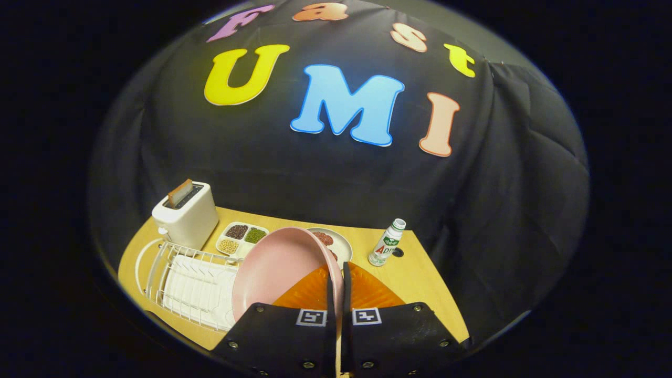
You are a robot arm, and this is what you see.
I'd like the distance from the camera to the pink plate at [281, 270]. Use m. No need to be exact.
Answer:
0.20m
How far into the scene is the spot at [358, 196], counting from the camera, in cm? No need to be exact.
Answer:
64cm
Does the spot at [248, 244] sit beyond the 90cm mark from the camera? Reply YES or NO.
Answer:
NO
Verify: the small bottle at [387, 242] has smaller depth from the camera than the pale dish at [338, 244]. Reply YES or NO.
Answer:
YES
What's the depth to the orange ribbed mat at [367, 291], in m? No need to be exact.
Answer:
0.09m
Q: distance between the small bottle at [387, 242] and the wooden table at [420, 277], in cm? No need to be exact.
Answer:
21cm
